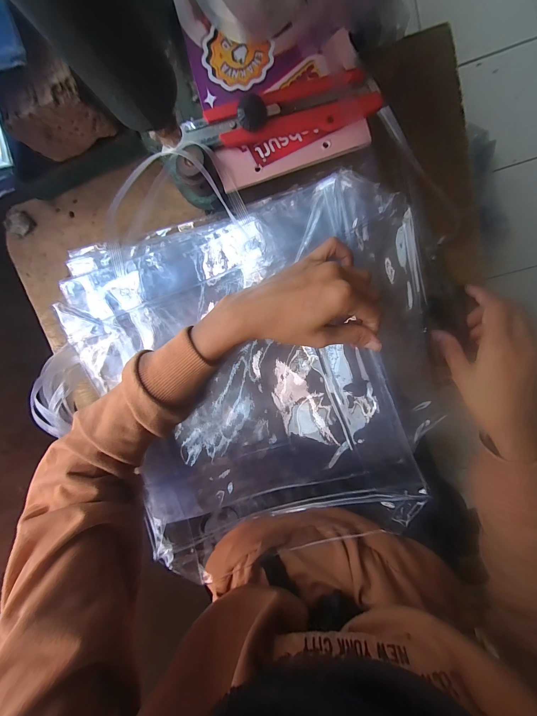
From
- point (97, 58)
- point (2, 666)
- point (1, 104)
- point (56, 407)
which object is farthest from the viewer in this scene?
point (56, 407)

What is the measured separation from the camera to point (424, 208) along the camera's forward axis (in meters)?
0.258

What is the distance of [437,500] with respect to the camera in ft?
1.109

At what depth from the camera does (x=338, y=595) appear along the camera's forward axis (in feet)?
0.849

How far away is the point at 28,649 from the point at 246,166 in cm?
34.7

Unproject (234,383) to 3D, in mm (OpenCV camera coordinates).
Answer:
(-35, 26, 285)

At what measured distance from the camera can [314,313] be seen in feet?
0.654

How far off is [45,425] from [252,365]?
0.211 meters

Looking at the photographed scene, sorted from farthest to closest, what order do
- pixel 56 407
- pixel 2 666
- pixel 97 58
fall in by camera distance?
pixel 56 407 → pixel 2 666 → pixel 97 58

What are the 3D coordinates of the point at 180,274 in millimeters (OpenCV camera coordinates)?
(-89, -84, 271)

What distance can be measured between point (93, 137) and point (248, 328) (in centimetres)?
21.0

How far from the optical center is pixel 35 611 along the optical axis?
0.158m

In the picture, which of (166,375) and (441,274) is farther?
(441,274)

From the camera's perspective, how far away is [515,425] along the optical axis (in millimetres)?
224

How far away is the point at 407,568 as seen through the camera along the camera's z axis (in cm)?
29.0

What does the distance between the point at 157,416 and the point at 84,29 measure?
20.9 centimetres

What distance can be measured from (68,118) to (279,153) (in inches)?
6.41

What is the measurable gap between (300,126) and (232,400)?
248 mm

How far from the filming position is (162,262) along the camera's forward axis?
0.864 feet

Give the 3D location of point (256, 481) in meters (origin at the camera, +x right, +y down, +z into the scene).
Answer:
(-0.013, 0.136, 0.298)

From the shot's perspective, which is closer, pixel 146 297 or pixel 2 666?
pixel 2 666

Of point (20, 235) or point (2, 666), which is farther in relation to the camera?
point (20, 235)

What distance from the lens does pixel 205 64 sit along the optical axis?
21.6 centimetres
